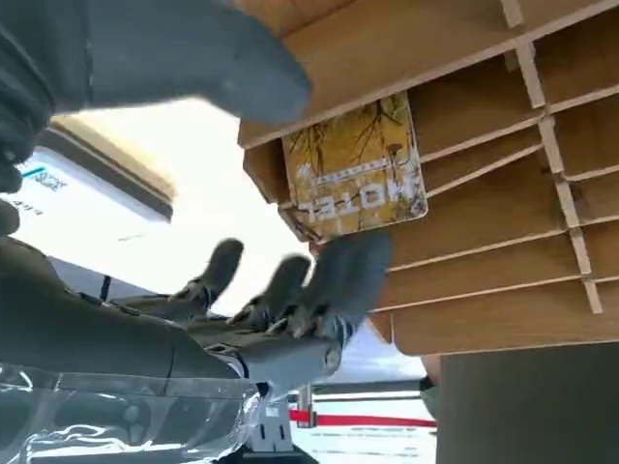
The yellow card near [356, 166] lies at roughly 159 mm from the camera.
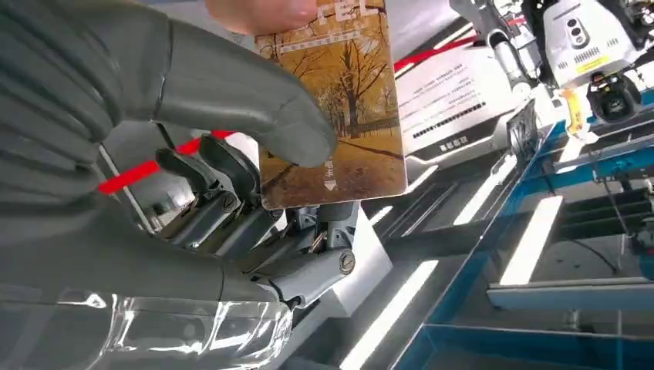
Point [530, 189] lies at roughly 3694 mm from the camera.
